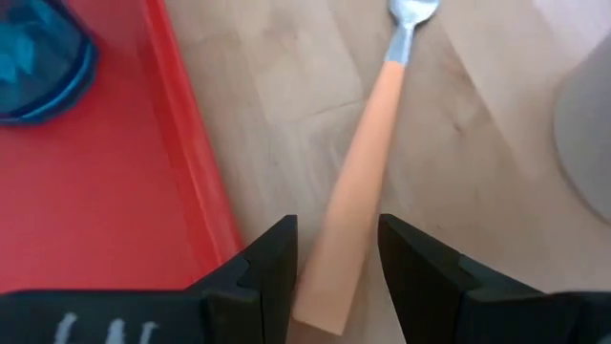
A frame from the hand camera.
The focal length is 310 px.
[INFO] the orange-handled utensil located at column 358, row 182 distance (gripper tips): 2 cm
